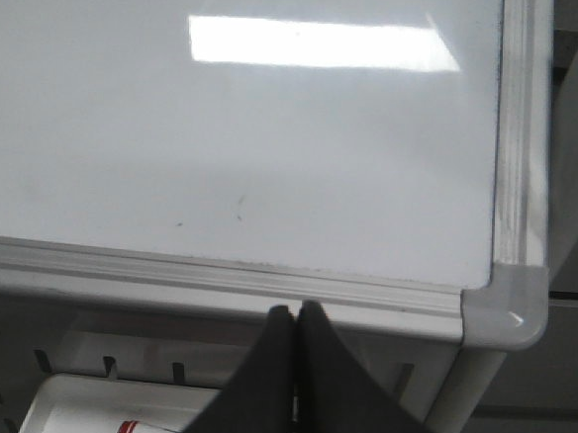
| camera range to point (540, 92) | 0.191 m. |
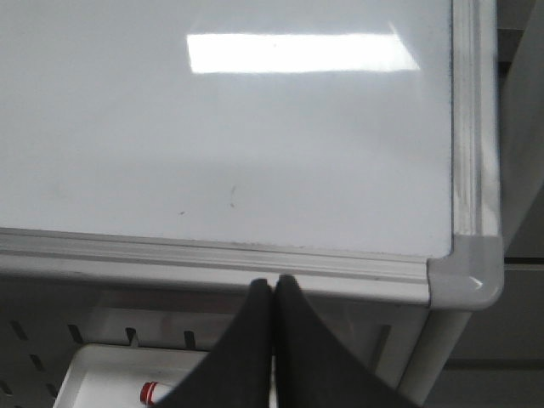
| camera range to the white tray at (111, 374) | 0.301 m. |
